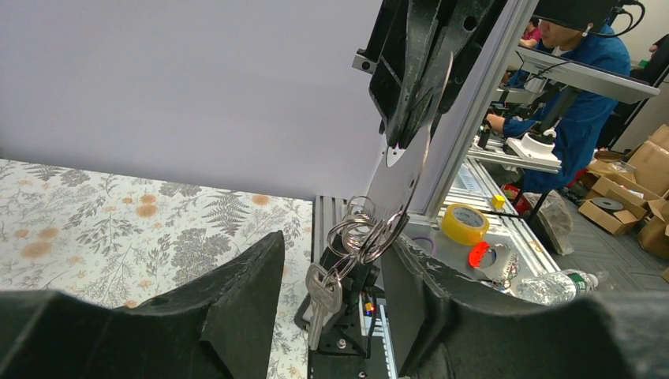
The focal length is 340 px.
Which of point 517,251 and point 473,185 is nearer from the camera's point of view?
point 517,251

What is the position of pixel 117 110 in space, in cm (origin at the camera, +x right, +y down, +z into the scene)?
(-46.1, -17.3, 70.7)

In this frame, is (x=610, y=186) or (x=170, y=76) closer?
(x=170, y=76)

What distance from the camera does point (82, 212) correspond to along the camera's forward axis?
0.655m

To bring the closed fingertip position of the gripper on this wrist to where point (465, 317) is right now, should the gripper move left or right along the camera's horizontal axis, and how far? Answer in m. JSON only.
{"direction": "right", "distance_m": 0.022}

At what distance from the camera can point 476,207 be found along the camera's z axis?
95.8 centimetres

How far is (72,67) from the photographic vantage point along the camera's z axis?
65.5cm

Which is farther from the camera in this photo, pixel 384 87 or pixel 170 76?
pixel 170 76

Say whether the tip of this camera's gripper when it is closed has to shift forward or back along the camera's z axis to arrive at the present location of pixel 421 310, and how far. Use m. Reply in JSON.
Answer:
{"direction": "back", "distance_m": 0.072}

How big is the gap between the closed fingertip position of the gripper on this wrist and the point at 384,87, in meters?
0.120

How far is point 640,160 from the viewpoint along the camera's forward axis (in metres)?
3.045

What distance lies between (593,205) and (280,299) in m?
3.099

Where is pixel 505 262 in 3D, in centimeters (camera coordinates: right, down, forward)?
(37.9, 15.5, 75.5)

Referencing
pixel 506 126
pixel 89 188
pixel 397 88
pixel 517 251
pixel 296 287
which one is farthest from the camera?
pixel 506 126

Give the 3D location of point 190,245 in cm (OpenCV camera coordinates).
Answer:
(-27.5, 10.0, 63.9)

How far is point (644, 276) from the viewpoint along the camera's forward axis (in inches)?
89.85

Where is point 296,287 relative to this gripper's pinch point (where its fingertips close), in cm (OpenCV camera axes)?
(-6.9, 15.0, 45.8)

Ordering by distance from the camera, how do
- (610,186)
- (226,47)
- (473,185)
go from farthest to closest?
(610,186) → (473,185) → (226,47)

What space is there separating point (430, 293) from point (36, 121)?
93.1 centimetres

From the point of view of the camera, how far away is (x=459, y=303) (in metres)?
0.066

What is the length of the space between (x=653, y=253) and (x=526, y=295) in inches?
109.35

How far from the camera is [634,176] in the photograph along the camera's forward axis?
9.936 ft

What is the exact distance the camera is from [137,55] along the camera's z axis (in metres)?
0.648

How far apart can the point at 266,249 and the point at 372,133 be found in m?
0.676

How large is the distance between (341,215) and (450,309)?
2.414 feet

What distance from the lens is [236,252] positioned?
649mm

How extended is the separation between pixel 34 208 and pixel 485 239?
97.0cm
